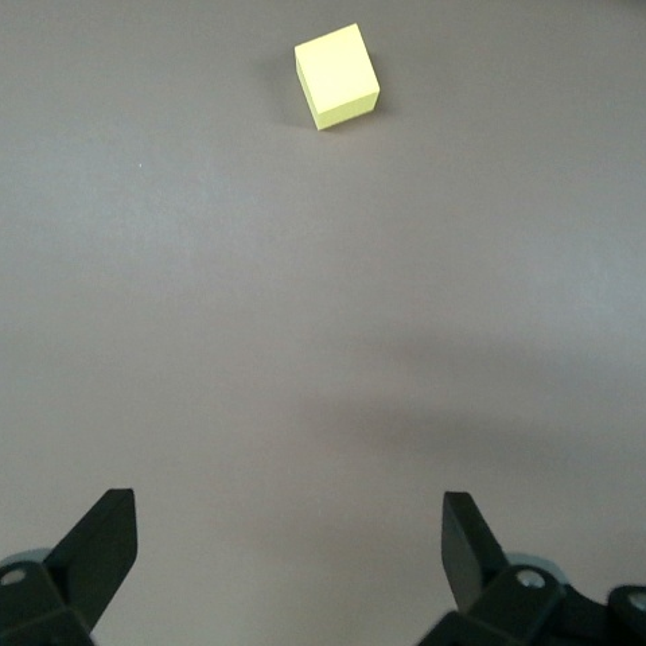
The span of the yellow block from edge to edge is 6.5 cm.
